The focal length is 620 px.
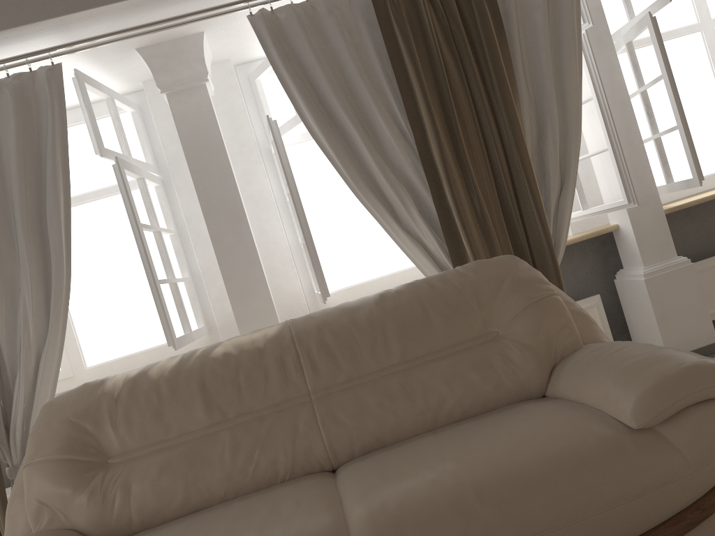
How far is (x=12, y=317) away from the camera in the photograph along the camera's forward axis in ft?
8.60

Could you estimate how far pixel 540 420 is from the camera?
5.39 ft

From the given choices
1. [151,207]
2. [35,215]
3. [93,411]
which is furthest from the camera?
[151,207]

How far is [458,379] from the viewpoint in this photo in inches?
75.0

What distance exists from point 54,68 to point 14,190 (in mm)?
542

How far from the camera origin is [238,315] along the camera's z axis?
304cm

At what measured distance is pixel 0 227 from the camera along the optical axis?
259 cm

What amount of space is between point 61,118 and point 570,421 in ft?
7.61

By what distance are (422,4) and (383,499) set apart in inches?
83.6

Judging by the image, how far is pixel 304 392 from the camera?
1.94 meters

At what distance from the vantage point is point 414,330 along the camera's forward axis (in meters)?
2.01

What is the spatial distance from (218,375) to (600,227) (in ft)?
8.21

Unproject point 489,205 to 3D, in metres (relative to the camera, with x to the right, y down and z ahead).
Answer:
(0.59, -0.28, 2.77)

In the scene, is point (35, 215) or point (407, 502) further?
point (35, 215)

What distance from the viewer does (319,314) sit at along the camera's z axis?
2146mm

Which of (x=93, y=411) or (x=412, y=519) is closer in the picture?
(x=412, y=519)

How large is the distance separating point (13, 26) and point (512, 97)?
2.08 meters

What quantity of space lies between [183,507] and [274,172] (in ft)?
7.03

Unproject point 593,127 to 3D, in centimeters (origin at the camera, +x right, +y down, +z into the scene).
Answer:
(128, -76, 336)

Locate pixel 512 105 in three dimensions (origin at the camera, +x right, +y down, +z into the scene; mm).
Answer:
(688, -722, 2740)

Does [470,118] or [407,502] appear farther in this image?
[470,118]

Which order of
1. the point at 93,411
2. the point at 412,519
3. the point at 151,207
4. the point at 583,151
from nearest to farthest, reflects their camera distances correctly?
the point at 412,519
the point at 93,411
the point at 151,207
the point at 583,151

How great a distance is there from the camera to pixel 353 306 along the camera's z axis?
214cm
